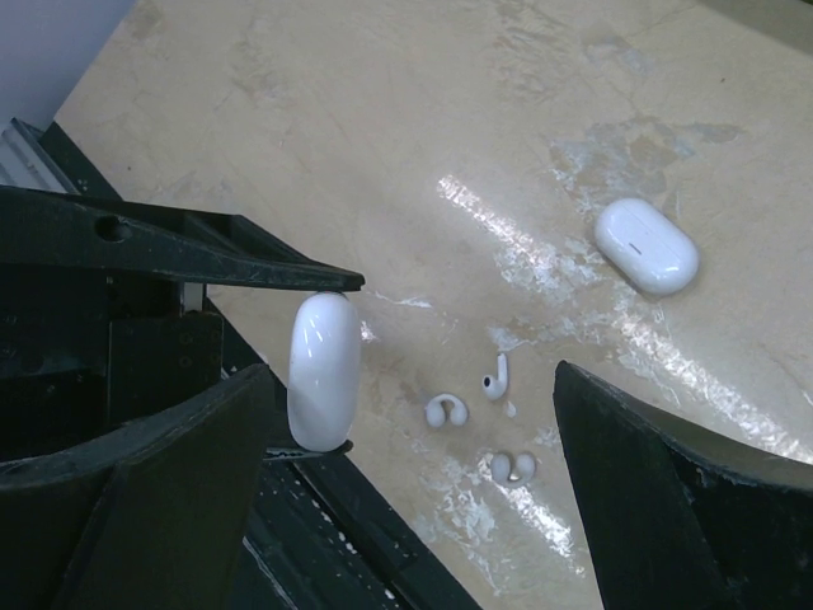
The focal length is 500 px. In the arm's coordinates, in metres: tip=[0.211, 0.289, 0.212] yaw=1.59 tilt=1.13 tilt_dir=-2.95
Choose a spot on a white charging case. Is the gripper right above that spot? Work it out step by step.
White charging case: pixel (656, 254)
Where the gripper would land: (519, 402)
Error right in the picture ≈ 0.090 m
Error up in the picture ≈ 0.083 m
Picture right, in the arm's axes = (cos(yaw), sin(yaw)) = (cos(1.59), sin(1.59)) = (-0.019, 1.000)
Picture up, in the arm's axes = (-sin(yaw), cos(yaw)) = (-1.000, -0.019)
Move = error right × picture right + error up × picture up = 0.090 × (-0.019, 1.000) + 0.083 × (-1.000, -0.019) = (-0.085, 0.088) m
Target = tip + move = (0.211, 0.289) + (-0.085, 0.088) = (0.126, 0.377) m
Length of the move = √((-0.085)² + 0.088²) = 0.122 m
Lined up (within 0.02 m)? 0.122 ≥ 0.02, so no
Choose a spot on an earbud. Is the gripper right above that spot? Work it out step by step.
Earbud: pixel (436, 413)
Where the gripper would land: (519, 402)
Error right in the picture ≈ -0.053 m
Error up in the picture ≈ -0.007 m
Picture right, in the arm's axes = (cos(yaw), sin(yaw)) = (cos(1.59), sin(1.59)) = (-0.019, 1.000)
Picture up, in the arm's axes = (-sin(yaw), cos(yaw)) = (-1.000, -0.019)
Move = error right × picture right + error up × picture up = -0.053 × (-0.019, 1.000) + (-0.007) × (-1.000, -0.019) = (0.008, -0.053) m
Target = tip + move = (0.211, 0.289) + (0.008, -0.053) = (0.219, 0.236) m
Length of the move = √(0.008² + (-0.053)²) = 0.054 m
Lined up (within 0.02 m)? 0.054 ≥ 0.02, so no
